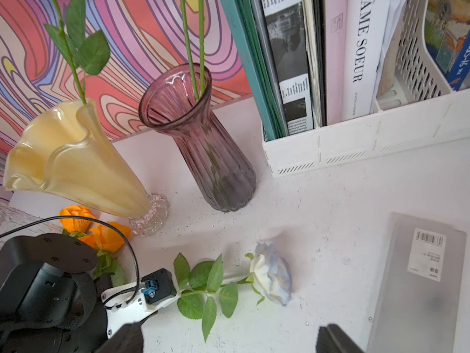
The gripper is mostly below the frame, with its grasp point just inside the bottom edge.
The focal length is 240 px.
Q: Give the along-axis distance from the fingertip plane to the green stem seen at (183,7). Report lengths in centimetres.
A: 25.7 cm
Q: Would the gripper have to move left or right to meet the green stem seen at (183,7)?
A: left
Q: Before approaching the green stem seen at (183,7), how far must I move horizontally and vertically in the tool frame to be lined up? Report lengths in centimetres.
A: 5.8 cm left, 15.2 cm up
